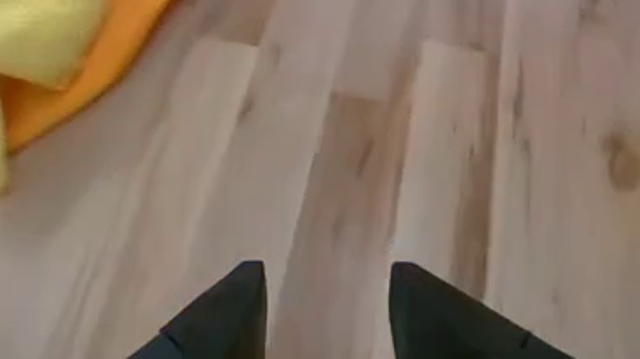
Question: Placing a thin print of this photo face up on a lightbox and looking down, which side would the orange cloth at x=37, y=107 appear on: left or right?
(A) left (B) right
Answer: A

Question: Swinging the camera to the right, is the orange cloth at x=37, y=107 lost from view later or earlier than the middle of the current shot?
(A) later (B) earlier
Answer: B

